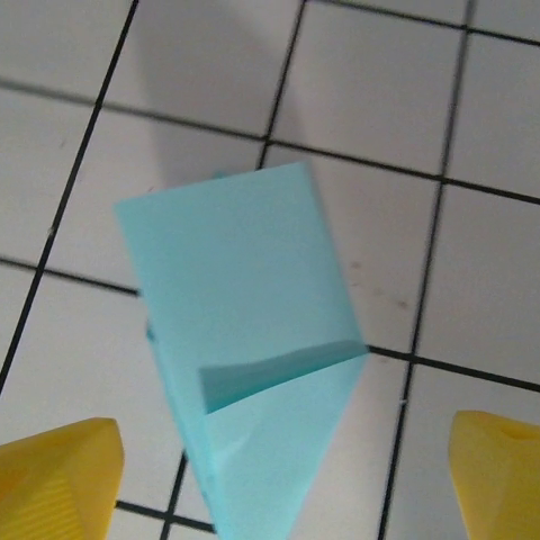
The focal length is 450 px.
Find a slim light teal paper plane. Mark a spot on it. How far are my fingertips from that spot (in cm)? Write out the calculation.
Where the fingertips would meet: pixel (282, 438), depth ≈ 9.3 cm
Slim light teal paper plane: pixel (259, 348), depth ≈ 21.2 cm
Ahead = object depth - fingertip depth = 21.2 - 9.3 = 11.9 cm
Right of the fingertips ≈ -0.9 cm
Down from the fingertips ≈ 0.1 cm
Total distance = √(ahead² + right² + down²) = √(11.9² + (-0.9)² + 0.1²) = 11.9 cm
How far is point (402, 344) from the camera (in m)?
0.227
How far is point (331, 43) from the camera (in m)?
0.263
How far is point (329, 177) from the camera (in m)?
0.245
